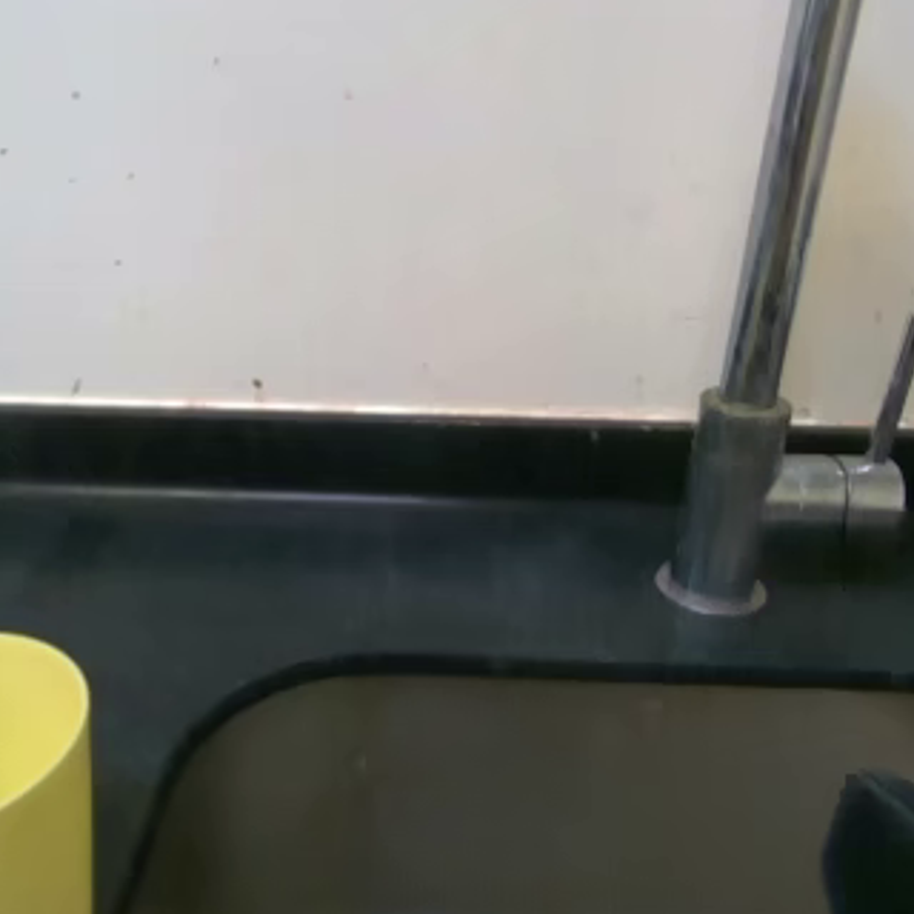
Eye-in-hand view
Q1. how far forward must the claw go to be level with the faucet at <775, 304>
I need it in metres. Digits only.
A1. 0.283

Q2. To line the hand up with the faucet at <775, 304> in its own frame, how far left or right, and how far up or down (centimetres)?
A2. 14.7 right / 3.6 down

